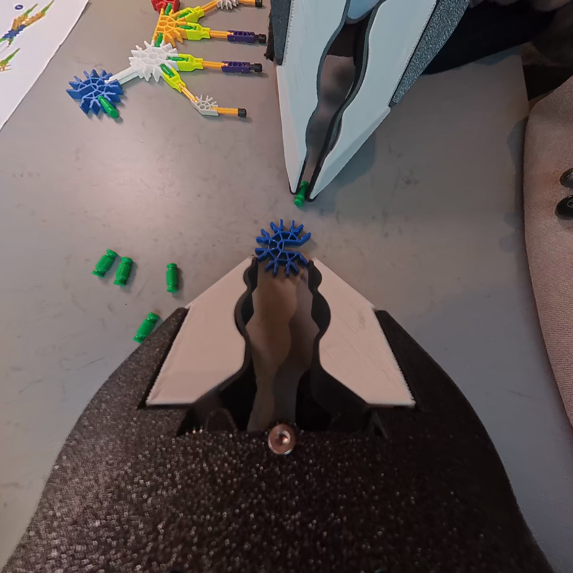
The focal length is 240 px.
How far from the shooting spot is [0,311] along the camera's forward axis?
14.2 cm

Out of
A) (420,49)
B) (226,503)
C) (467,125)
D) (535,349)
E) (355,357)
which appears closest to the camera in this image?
(226,503)

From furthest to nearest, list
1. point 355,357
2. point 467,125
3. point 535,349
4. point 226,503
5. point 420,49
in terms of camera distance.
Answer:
point 467,125, point 535,349, point 420,49, point 355,357, point 226,503

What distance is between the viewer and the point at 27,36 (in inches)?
7.87

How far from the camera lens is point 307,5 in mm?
110

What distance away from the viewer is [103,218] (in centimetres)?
16.1

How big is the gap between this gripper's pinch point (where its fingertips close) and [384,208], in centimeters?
8.2

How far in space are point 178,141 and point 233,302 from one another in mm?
151

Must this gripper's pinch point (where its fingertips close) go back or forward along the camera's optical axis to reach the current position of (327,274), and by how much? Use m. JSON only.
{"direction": "back", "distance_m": 0.035}

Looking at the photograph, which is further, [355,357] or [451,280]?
[451,280]

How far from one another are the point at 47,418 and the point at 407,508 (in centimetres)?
17.5

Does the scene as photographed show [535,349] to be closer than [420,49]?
No

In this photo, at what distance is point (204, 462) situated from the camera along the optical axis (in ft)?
0.158

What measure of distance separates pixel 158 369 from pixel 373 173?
183 millimetres

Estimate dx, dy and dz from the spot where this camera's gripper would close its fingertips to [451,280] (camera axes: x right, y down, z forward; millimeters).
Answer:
(108, 10, 5)

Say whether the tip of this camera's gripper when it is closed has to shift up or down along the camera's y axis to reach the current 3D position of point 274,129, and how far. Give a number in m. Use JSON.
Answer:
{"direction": "up", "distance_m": 0.106}

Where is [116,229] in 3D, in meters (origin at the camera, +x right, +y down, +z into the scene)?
(-0.112, -0.038, 0.159)

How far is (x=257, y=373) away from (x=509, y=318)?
16.1cm

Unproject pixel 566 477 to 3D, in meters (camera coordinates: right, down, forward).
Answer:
(0.150, 0.102, 0.129)

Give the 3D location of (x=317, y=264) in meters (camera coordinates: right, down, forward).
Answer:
(0.016, -0.012, 0.127)

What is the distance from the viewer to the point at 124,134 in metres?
0.179

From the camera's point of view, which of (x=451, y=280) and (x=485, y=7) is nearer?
(x=451, y=280)

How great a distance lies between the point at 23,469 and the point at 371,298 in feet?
0.684

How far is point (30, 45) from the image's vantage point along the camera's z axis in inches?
7.78

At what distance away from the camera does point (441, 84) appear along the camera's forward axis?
7.95 inches

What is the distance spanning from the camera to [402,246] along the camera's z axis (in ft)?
0.534

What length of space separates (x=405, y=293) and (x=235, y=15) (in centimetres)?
28.4
